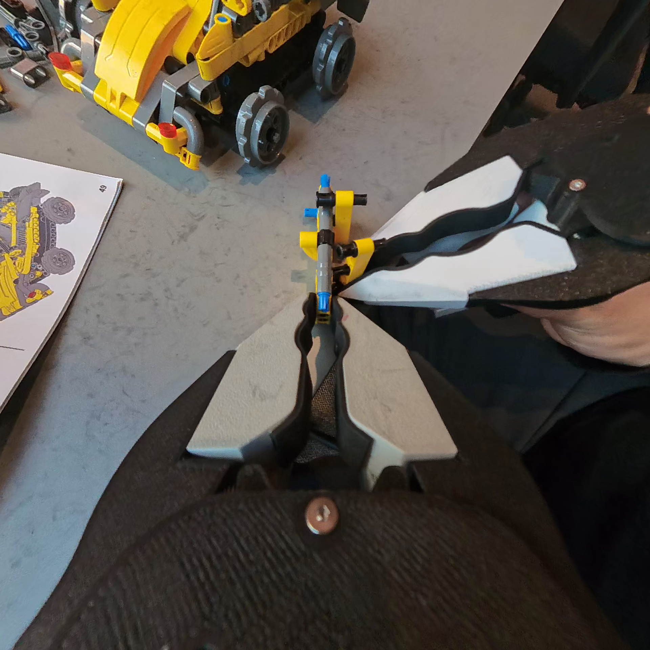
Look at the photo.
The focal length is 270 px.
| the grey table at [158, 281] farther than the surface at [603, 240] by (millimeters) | 35 |
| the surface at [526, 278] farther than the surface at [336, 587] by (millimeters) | 72 |
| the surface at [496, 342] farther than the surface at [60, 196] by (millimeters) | 132 |
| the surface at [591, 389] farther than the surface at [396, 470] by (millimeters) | 205 |
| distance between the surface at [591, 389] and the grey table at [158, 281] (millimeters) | 377 |
